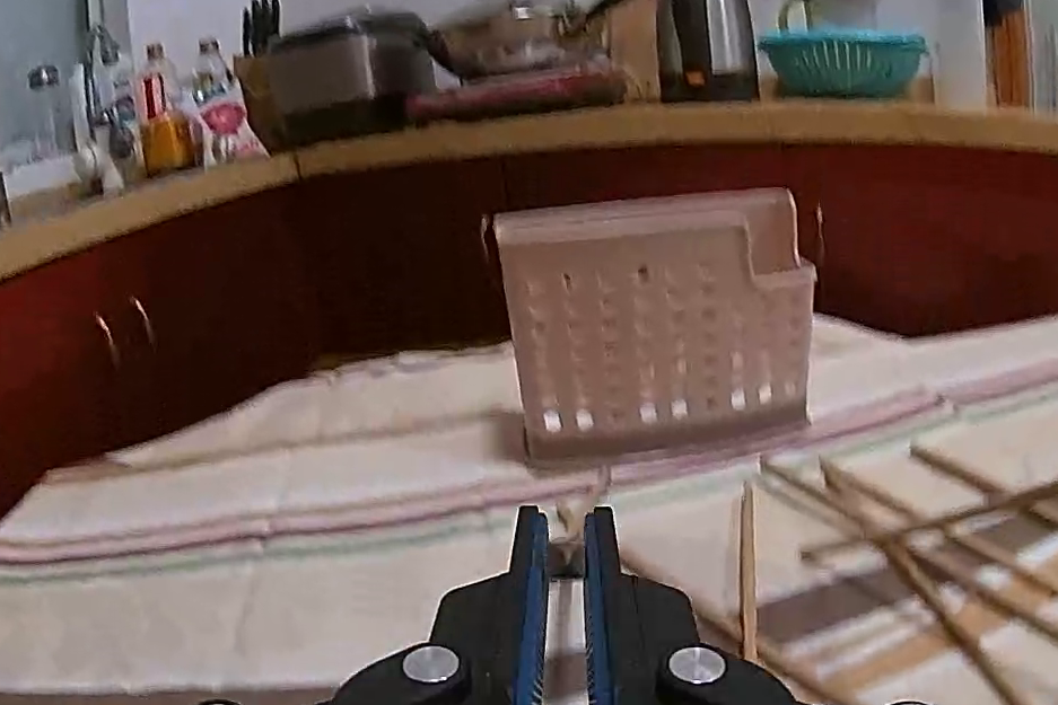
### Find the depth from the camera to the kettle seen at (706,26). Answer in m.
That's 0.858 m.

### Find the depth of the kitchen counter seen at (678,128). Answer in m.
That's 0.775 m.

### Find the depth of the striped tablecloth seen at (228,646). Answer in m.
That's 0.282 m.

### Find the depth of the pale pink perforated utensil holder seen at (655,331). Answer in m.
That's 0.385 m.

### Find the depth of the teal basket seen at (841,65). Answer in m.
That's 0.935 m.

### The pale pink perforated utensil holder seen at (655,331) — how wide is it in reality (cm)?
17.8 cm wide.

